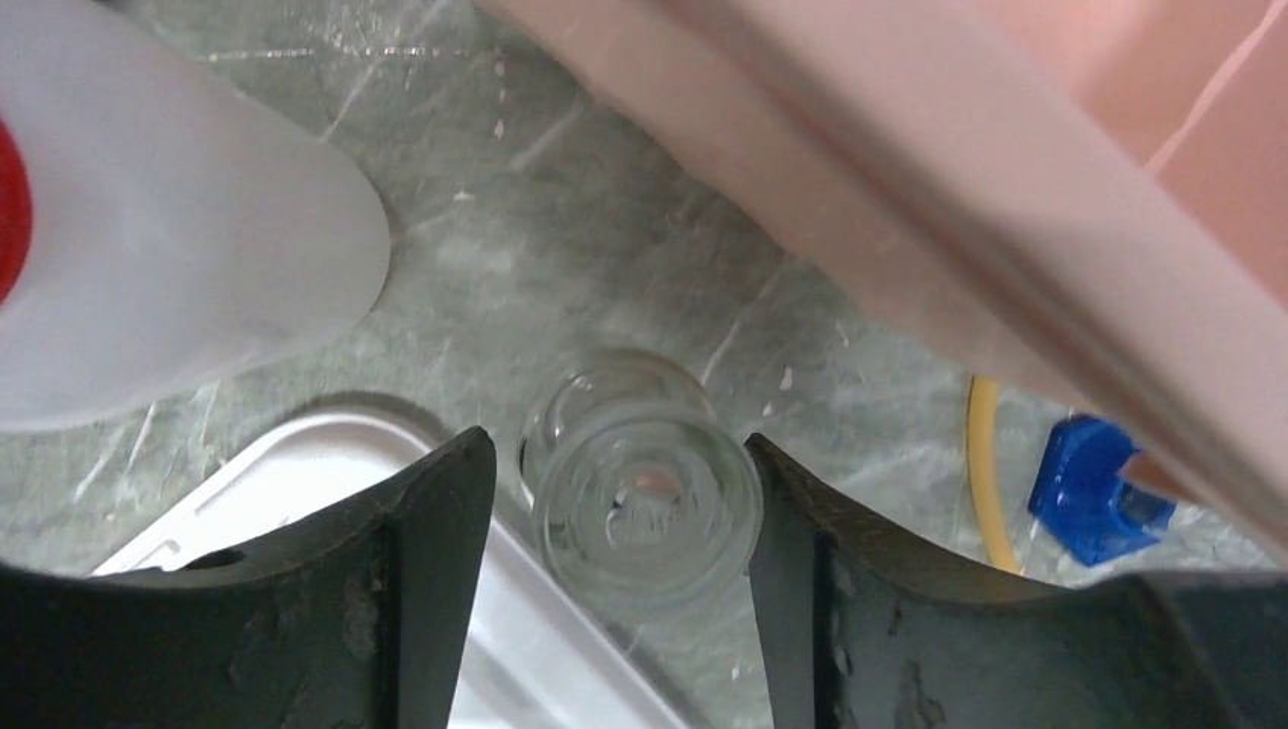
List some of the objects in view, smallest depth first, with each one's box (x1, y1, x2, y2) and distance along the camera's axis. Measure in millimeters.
- white plastic bottle: [0, 0, 390, 431]; 80 mm
- white tray: [93, 407, 687, 729]; 188 mm
- blue plastic part: [1028, 416, 1176, 566]; 216 mm

